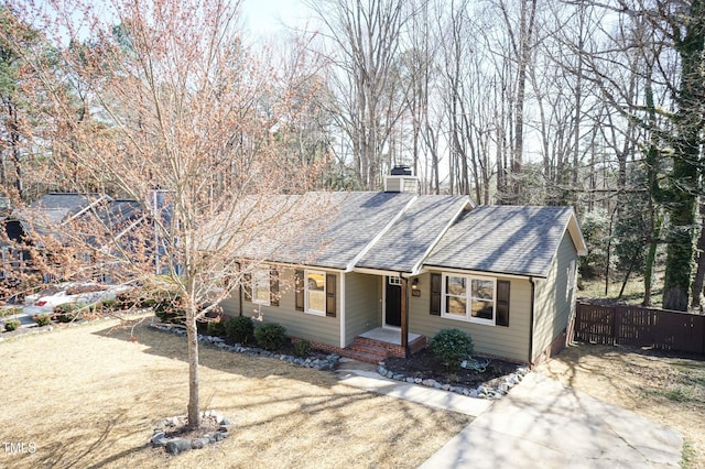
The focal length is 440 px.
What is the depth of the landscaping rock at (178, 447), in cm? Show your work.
Opposite edges: (166, 450), (190, 442)
Actual span ~ 41.7 cm
Apparent span = sqrt((190 - 166)**2 + (450 - 442)**2) = 25 px
Depth = focal length * actual span / apparent span = 440 * 41.7 / 25 = 733.9 cm
